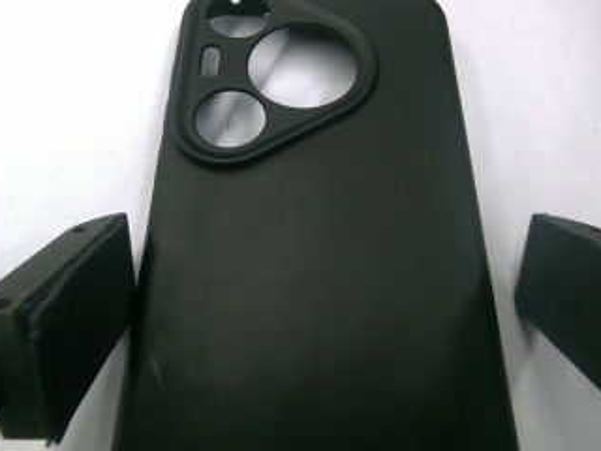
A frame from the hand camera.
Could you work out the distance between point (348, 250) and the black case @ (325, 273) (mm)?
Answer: 7mm.
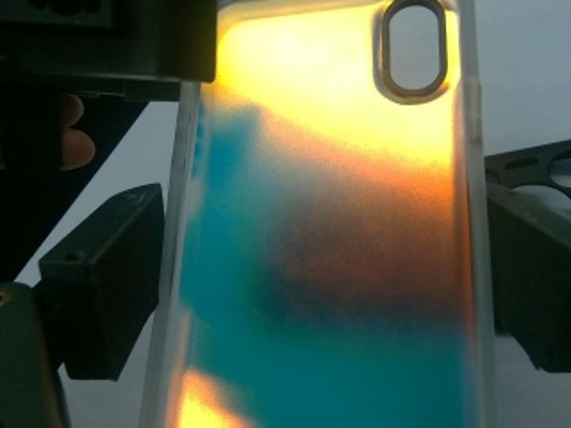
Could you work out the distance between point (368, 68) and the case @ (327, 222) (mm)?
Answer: 37mm.
